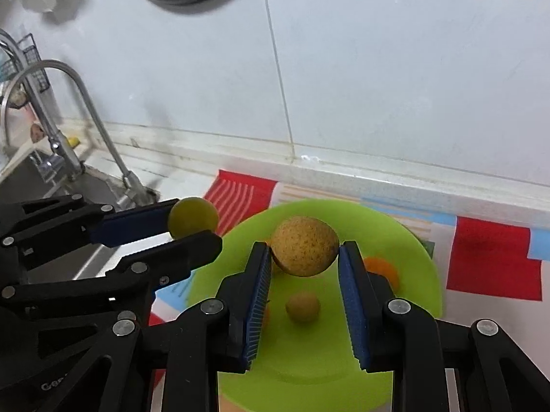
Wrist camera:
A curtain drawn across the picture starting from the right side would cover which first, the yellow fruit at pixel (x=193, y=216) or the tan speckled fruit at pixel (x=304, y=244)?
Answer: the tan speckled fruit
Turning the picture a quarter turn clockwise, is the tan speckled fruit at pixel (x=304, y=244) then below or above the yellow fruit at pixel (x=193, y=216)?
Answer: below
